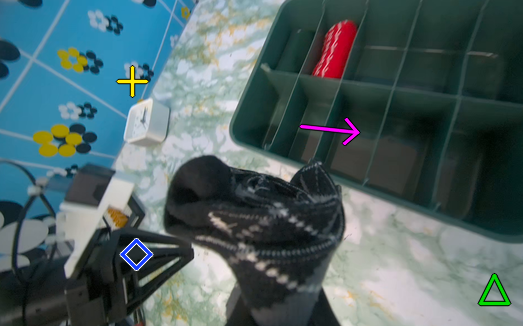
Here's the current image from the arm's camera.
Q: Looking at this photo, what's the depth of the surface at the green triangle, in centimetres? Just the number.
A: 17.1
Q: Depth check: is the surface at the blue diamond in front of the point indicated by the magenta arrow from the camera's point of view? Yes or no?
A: Yes
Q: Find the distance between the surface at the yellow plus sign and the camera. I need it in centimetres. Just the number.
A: 55.4
